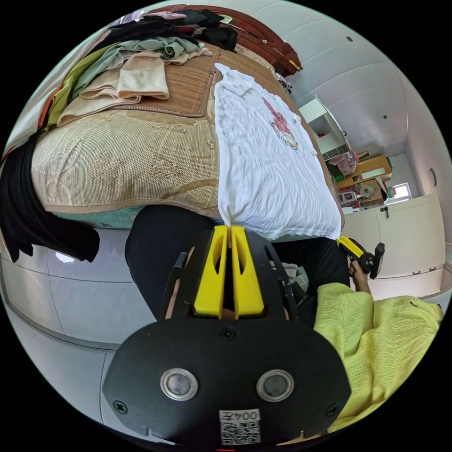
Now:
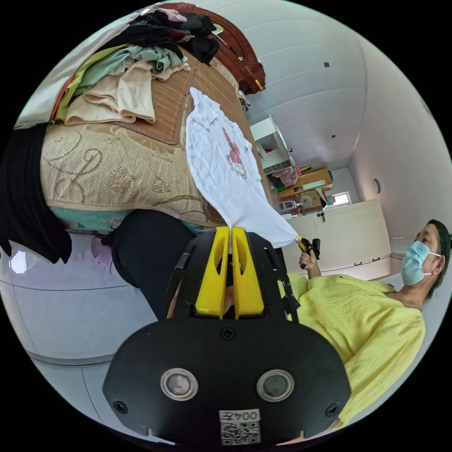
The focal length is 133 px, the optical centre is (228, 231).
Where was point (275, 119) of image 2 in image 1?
[322, 99]
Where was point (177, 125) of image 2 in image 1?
[203, 99]
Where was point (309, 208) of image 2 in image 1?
[370, 201]
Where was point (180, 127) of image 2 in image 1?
[206, 101]
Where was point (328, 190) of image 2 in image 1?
[388, 180]
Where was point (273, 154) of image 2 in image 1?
[327, 139]
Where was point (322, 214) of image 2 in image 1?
[385, 209]
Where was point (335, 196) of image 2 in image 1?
[396, 187]
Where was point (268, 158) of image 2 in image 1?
[322, 144]
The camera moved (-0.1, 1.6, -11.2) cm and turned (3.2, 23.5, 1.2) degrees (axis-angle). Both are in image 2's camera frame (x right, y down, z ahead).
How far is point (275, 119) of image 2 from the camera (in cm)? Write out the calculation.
Same point in image 1: (322, 99)
Lens distortion: too large to triangulate
Depth ≈ 209.8 cm
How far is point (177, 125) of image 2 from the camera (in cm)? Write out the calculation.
Same point in image 1: (203, 99)
Lens distortion: too large to triangulate
Depth ≈ 29.8 cm
